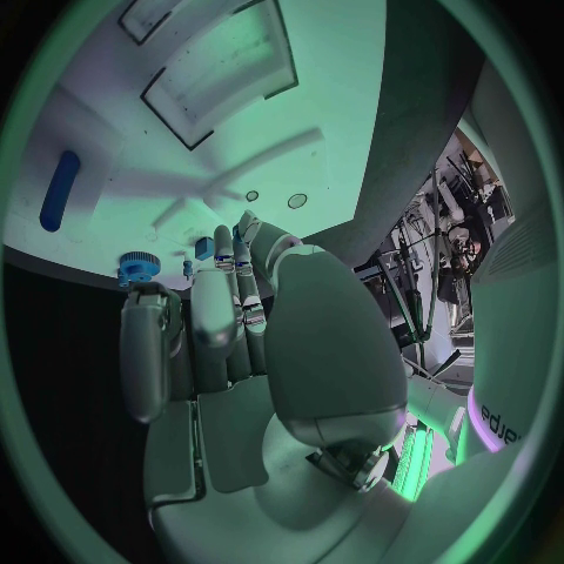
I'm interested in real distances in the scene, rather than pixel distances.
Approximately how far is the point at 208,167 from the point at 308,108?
3.21 inches

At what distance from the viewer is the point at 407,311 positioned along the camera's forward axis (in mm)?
525

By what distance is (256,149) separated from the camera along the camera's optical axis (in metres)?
0.103

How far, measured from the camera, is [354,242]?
0.352m

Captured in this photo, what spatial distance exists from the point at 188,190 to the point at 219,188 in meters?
0.029

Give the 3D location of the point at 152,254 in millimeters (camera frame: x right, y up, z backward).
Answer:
(-176, 30, -176)

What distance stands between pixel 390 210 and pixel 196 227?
0.320m

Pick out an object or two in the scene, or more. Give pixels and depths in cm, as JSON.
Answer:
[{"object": "gear", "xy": [136, 267], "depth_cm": 16.3}]

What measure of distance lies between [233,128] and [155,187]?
0.252 ft

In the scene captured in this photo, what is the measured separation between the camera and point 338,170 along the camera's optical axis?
0.139 meters

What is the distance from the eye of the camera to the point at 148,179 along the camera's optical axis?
89mm

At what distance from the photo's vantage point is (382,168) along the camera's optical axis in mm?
147

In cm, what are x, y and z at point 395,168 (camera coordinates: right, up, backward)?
(14.8, 11.4, -14.7)

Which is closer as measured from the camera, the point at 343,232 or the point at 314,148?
the point at 314,148

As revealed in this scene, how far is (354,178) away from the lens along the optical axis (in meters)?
0.151

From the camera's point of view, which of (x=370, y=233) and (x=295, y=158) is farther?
(x=370, y=233)

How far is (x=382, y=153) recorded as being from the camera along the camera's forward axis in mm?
126

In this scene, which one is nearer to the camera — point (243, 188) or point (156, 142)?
point (156, 142)
